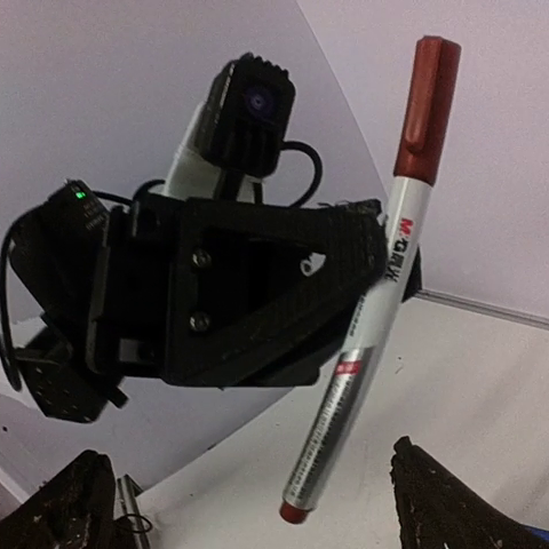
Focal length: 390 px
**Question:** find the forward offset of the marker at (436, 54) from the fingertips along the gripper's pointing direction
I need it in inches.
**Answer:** ~1.2 inches

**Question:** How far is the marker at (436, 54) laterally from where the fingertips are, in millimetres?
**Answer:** 42 millimetres to the right

